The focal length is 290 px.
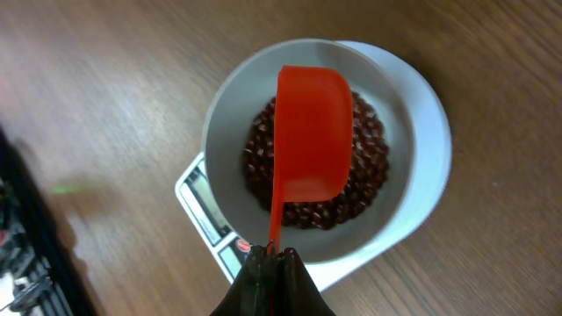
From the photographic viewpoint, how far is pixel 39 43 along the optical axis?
0.408m

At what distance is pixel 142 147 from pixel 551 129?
354mm

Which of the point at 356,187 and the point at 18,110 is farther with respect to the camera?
the point at 18,110

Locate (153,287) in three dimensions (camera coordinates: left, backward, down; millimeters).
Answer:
(140, -315, 145)

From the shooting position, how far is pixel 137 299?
0.326m

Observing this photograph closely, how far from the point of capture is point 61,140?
0.386 metres

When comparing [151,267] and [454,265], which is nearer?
[454,265]

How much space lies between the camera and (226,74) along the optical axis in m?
0.274

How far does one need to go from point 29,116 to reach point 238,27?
1.214 ft

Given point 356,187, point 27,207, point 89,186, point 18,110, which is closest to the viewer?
point 356,187

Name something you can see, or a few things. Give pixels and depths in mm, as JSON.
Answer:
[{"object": "white bowl", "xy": [215, 123], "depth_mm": 184}, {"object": "beans", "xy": [360, 202], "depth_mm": 175}]

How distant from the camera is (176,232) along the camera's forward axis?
11.83 inches

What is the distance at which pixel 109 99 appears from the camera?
34.5 cm

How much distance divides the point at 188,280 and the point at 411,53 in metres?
0.292

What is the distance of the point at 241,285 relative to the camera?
0.066 meters

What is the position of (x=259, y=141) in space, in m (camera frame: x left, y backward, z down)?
(0.013, -0.197, -0.011)

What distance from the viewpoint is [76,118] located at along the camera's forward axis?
371 mm

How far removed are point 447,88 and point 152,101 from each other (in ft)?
0.929
